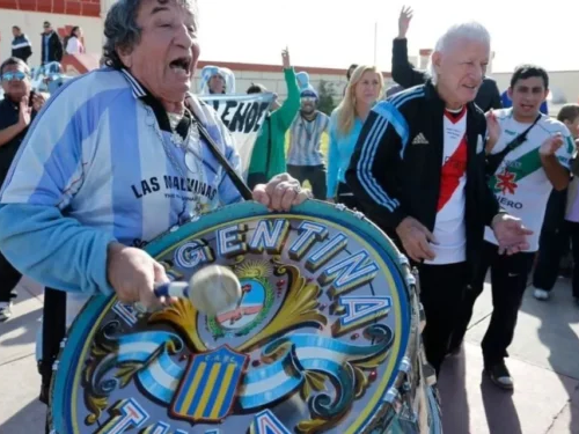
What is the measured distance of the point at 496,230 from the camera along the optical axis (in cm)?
250

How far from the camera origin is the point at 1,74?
159 inches

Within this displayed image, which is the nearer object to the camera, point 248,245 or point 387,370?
point 387,370

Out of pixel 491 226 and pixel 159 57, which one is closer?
pixel 159 57

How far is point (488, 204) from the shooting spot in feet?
8.72

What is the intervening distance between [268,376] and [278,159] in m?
4.35

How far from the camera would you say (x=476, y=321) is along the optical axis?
445 centimetres

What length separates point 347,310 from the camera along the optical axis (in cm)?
131

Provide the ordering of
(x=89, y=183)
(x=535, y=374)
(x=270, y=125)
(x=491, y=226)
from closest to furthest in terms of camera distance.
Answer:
(x=89, y=183), (x=491, y=226), (x=535, y=374), (x=270, y=125)

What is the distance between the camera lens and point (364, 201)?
2.50 meters

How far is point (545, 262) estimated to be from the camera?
5059 mm

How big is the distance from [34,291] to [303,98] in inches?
137

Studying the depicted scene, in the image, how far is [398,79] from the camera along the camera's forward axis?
4.83 metres

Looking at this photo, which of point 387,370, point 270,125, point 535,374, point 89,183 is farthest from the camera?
point 270,125

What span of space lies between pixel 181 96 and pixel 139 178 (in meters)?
0.26

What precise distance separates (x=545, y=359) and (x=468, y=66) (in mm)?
2356

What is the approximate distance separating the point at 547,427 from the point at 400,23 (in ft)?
10.8

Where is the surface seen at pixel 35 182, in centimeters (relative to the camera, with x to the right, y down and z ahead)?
(-58, -8, 123)

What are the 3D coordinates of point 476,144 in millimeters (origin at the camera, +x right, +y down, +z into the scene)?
(855, -336, 2645)

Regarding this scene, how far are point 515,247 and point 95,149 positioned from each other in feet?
5.92

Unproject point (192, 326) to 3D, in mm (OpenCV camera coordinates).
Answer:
(-241, 274, 1372)

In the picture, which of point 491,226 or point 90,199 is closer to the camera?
point 90,199

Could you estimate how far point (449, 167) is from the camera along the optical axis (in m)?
2.58
